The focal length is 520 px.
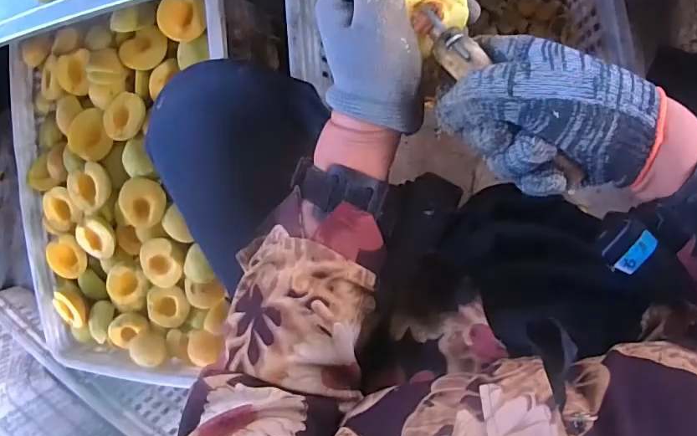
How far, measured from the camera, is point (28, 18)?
1.307ft

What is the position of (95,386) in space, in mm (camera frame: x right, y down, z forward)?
(-391, 274, 711)

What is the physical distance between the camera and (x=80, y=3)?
387mm

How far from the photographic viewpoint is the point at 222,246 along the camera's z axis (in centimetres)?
37.2

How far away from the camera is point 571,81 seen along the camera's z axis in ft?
0.775

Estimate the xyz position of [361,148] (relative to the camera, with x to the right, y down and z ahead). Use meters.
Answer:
(0.008, -0.041, 0.302)

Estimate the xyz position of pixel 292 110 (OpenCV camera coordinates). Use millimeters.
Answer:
(-40, -76, 359)

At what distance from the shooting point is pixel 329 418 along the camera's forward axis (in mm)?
301

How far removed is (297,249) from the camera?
31.1 centimetres

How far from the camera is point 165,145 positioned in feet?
1.225

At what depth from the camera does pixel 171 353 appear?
0.652 m

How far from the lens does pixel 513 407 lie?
0.730 feet
